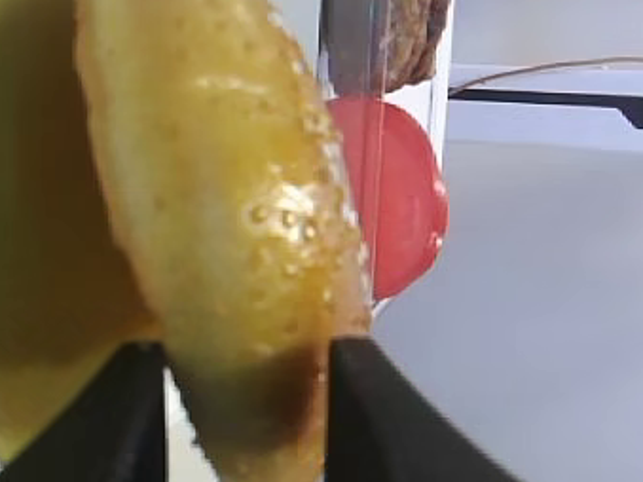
What's the camera depth reading for point (158, 131) in inches?
That's 4.3 inches.
What's the camera depth reading for point (120, 433) in inches?
That's 3.6 inches.
What's the camera depth reading for point (2, 399) in inches?
That's 5.5 inches.
What's the camera depth reading for point (336, 247) in inches?
That's 4.9 inches.
What's the camera depth reading for point (448, 4) in inches?
That's 15.2 inches.
